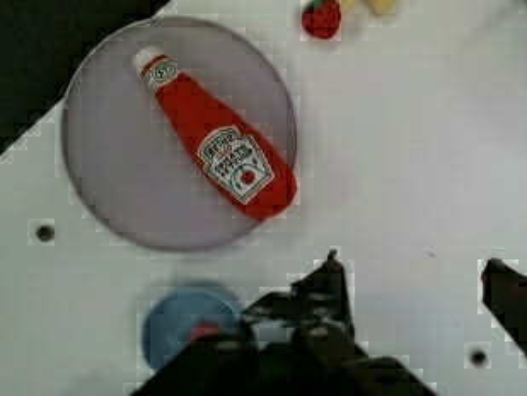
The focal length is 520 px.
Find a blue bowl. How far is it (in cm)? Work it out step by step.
Position in the image: (186, 326)
Edges: (142, 341), (235, 295)
Apparent size = sqrt((235 - 142)^2 + (341 - 295)^2) = 104 px
Real size ≈ 10.7 cm
Distance = focal length * real size / apparent size = 520 * 10.7 / 104 = 53.5 cm
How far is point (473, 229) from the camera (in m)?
0.574
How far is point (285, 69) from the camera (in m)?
0.570
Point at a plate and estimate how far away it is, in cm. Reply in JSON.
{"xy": [116, 198], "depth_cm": 56.1}
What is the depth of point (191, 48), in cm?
56.3
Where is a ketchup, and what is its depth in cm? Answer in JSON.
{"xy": [219, 144], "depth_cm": 51.3}
